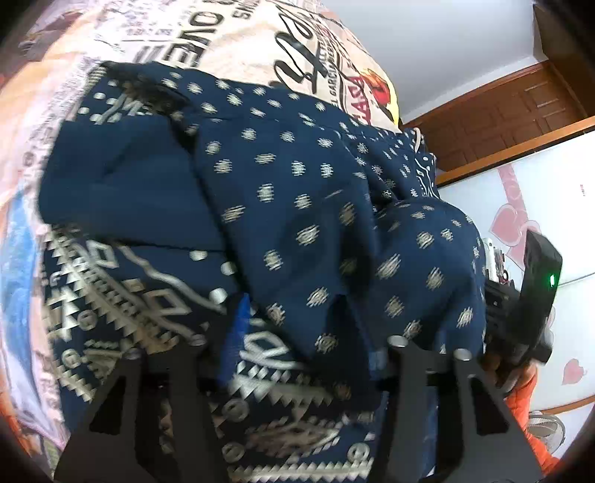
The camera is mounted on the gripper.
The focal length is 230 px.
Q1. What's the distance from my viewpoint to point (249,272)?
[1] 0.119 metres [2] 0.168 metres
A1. 1

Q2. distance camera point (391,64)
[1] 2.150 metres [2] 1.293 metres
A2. 2

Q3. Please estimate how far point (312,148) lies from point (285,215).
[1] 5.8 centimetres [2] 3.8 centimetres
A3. 1

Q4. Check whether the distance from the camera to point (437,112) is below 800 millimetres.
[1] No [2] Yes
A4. 1

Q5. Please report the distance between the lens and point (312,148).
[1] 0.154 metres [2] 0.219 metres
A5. 1

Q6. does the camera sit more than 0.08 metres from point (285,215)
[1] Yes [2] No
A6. 1

